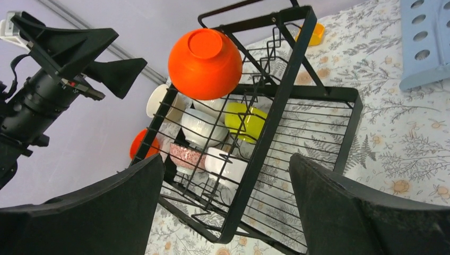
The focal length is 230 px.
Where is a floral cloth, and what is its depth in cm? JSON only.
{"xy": [399, 158], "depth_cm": 35.1}
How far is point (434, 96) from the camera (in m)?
0.357
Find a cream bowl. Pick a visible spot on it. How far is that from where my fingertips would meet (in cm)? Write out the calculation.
Where the fingertips would meet: at (225, 158), depth ≈ 14.9 cm
Cream bowl: at (197, 121), depth ≈ 51.2 cm
Ahead = object depth − fingertip depth = 51.2 − 14.9 = 36.3 cm
Right of the fingertips ≈ -6.5 cm
Down from the fingertips ≈ -3.7 cm
Straight-line distance = √(ahead² + right² + down²) = √(36.3² + (-6.5)² + (-3.7)²) = 37.1 cm
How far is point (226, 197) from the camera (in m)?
0.512
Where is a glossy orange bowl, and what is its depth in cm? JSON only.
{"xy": [205, 60], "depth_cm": 29.5}
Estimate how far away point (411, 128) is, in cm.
35.7
